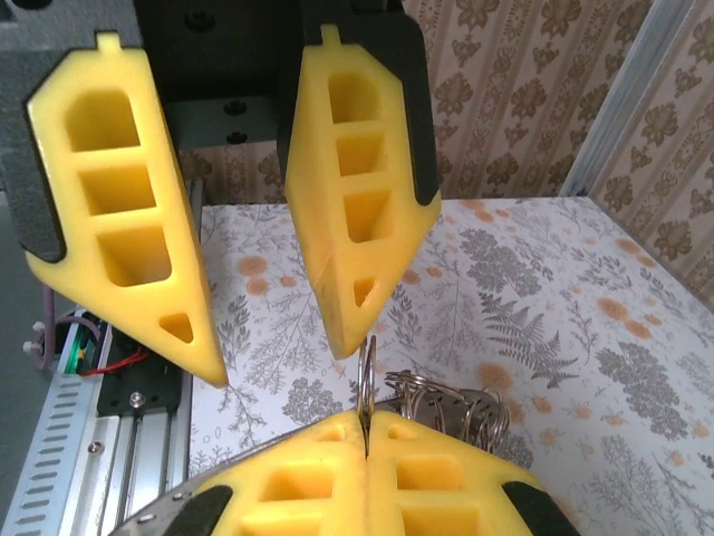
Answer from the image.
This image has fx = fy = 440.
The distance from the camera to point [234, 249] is 23.4 in.
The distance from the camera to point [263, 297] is 21.2 in.
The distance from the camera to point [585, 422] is 18.1 in.
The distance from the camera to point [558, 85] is 29.2 in.
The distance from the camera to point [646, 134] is 29.7 in.
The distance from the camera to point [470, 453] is 2.8 in.
